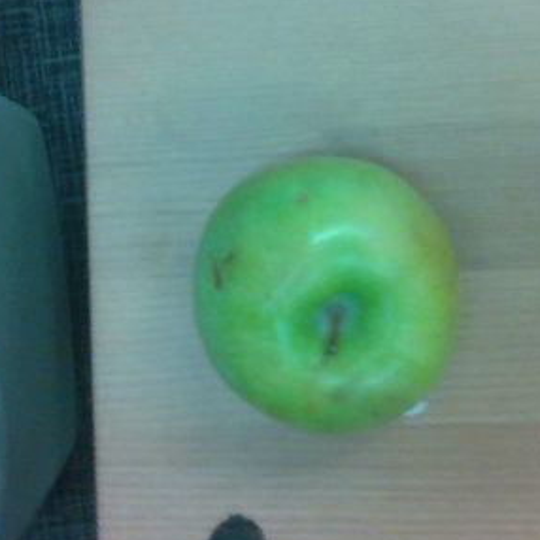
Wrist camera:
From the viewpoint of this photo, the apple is 0.280 metres away.
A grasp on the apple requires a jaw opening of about 0.066 metres.
